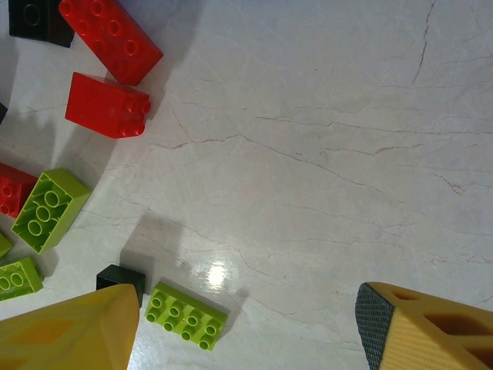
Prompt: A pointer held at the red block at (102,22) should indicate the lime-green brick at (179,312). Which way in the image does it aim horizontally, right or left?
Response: right

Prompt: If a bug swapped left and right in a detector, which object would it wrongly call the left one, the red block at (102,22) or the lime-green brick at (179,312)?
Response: the lime-green brick

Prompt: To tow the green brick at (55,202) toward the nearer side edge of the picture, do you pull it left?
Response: yes

